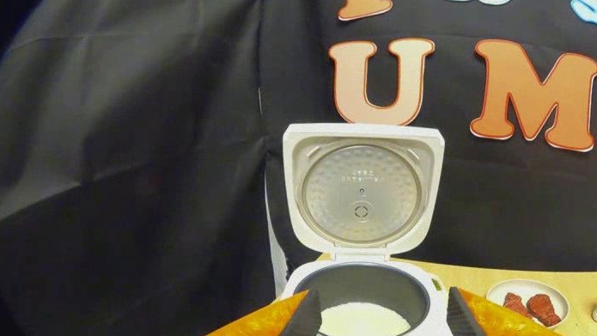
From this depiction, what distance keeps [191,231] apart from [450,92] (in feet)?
2.890

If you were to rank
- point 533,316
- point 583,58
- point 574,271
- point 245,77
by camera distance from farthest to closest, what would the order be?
point 245,77, point 574,271, point 583,58, point 533,316

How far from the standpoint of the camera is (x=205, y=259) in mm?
845

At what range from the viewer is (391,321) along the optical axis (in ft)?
1.269

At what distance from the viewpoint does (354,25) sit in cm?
76.8

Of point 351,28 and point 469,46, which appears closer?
point 469,46

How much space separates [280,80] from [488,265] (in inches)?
39.12

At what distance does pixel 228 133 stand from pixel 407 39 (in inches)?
25.62

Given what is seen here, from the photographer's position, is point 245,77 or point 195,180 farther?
point 245,77

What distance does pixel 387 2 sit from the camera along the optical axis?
0.686m

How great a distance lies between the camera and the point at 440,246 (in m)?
0.707

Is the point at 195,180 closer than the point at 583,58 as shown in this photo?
No

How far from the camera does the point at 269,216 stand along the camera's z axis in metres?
1.121

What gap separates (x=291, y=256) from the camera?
1.136 meters

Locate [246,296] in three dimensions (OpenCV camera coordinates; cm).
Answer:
(-25.1, 58.3, 102.6)

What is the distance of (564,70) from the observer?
411 millimetres

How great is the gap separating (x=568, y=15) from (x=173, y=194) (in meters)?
1.267

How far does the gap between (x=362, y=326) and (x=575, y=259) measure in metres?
0.669

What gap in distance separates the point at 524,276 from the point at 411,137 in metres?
0.576

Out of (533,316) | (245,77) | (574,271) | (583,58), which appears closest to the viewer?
(533,316)

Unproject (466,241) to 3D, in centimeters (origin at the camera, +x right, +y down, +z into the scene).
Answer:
(47.5, 24.2, 65.7)

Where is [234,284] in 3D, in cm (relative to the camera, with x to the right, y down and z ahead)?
(-27.5, 48.9, 96.6)

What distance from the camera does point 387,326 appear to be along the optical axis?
1.234 ft
